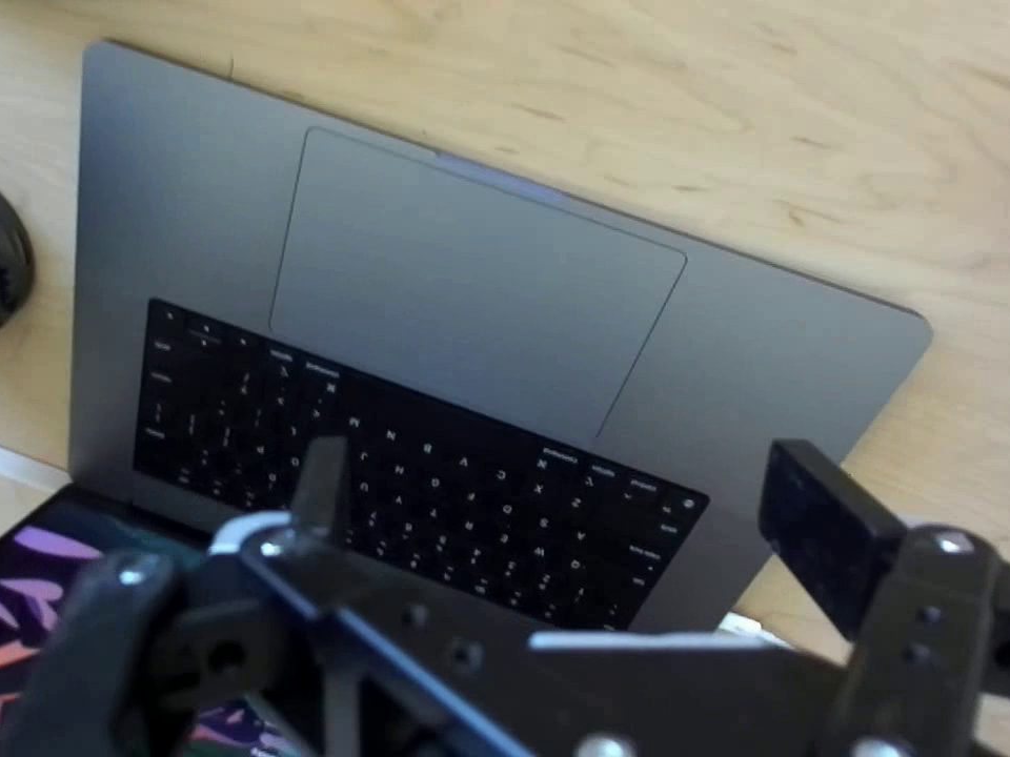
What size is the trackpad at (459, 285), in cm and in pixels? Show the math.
True size: about 15.9 cm
Opposite edges: (290, 223), (639, 351)
Apparent size = sqrt((639 - 290)^2 + (351 - 223)^2) = 372 px
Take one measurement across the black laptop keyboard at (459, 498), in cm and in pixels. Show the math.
True size: about 27.9 cm
Opposite edges: (142, 385), (662, 571)
Apparent size = sqrt((662 - 142)^2 + (571 - 385)^2) = 552 px
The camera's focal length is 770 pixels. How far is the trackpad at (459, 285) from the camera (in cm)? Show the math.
Distance from the camera = focal length * true size / apparent size = 770 * 15.9 / 372 = 32.9 cm
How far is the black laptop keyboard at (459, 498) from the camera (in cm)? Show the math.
Distance from the camera = focal length * true size / apparent size = 770 * 27.9 / 552 = 38.9 cm
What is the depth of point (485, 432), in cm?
36.6
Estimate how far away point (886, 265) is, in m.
0.30
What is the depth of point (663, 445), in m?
0.35
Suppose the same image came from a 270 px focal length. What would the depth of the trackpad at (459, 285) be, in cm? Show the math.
Distance from the camera = focal length * true size / apparent size = 270 * 15.9 / 372 = 11.5 cm
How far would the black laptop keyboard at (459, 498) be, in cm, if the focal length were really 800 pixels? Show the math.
Distance from the camera = focal length * true size / apparent size = 800 * 27.9 / 552 = 40.4 cm
